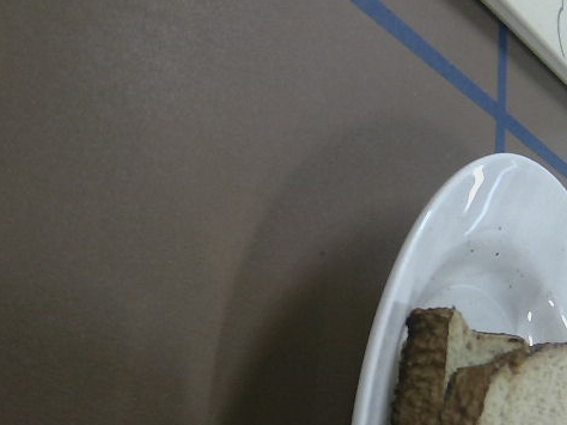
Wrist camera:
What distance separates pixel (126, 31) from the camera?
Approximately 5.9 in

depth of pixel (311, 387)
Approximately 7.0 in

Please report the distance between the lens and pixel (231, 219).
Approximately 6.5 in

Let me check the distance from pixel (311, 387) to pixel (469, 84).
Approximately 6.7 in

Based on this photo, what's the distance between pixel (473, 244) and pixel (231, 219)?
Approximately 3.9 in

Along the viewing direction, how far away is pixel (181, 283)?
Approximately 6.0 in

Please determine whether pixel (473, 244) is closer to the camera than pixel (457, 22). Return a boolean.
True

